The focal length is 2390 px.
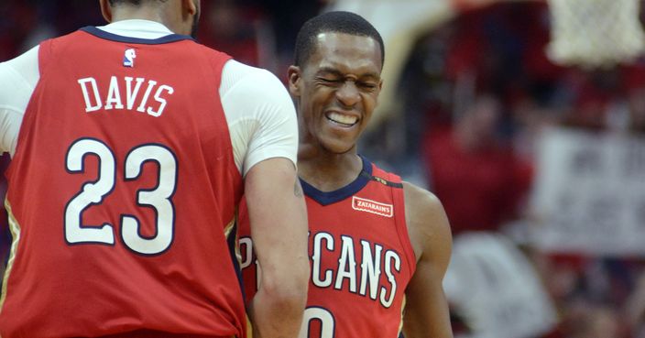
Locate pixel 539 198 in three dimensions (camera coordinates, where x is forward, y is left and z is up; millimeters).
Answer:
(19359, -1753, -237)

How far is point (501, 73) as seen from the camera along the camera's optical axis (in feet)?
66.8

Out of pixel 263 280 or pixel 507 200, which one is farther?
pixel 507 200

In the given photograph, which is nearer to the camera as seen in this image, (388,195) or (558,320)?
(388,195)

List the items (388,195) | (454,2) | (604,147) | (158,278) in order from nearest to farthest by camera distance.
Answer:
(158,278), (388,195), (454,2), (604,147)

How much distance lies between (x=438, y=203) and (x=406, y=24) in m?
8.38

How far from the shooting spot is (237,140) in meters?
6.38

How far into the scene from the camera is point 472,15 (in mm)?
20500

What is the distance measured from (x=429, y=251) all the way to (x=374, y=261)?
1.33 feet

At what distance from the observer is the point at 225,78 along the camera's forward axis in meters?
6.46

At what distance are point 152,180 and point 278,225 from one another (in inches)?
15.0

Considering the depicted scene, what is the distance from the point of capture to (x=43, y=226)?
6.12 meters

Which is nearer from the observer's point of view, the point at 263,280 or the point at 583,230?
the point at 263,280

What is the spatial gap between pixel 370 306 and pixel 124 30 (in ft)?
5.09

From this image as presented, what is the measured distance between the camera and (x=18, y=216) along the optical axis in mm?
6293

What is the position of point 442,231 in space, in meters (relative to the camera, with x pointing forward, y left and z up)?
(8.13, -0.41, -0.21)

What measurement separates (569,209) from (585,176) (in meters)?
0.31

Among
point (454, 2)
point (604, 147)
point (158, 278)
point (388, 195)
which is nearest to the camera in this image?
point (158, 278)

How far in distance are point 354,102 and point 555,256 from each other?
1245cm

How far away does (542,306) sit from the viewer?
19.5 m

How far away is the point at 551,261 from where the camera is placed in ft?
65.1

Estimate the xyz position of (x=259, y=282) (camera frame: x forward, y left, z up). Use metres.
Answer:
(7.32, 0.19, -0.35)

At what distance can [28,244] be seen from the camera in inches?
243
